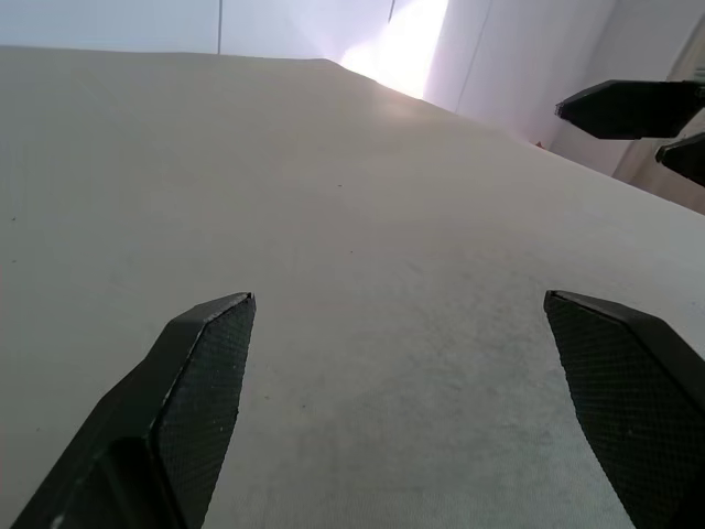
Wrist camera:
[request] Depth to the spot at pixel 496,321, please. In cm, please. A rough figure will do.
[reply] 24 cm
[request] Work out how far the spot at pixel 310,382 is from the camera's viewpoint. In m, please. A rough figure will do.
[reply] 0.18 m
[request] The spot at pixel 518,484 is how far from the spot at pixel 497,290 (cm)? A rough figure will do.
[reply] 13 cm
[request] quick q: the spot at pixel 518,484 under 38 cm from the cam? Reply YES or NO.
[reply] YES
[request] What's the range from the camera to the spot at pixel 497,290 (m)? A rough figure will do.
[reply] 0.27 m
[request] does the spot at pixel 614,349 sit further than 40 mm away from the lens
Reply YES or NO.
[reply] YES
